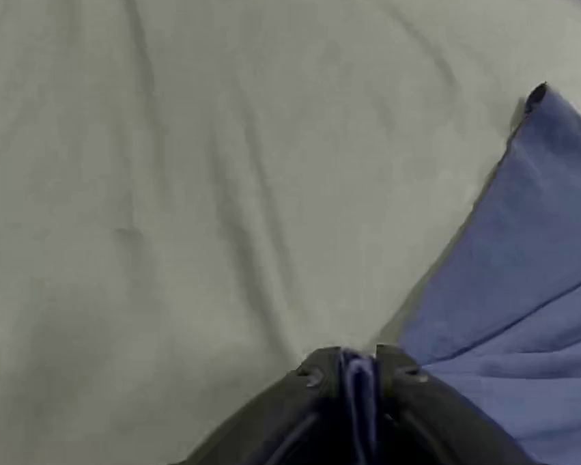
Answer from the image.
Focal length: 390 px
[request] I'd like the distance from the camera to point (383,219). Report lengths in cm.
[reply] about 20.4 cm
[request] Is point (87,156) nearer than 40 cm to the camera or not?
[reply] yes
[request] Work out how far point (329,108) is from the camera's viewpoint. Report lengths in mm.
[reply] about 236 mm
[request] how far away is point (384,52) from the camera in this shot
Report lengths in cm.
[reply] about 28.2 cm
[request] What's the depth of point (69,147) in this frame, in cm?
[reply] about 18.6 cm
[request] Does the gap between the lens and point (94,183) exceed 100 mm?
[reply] yes
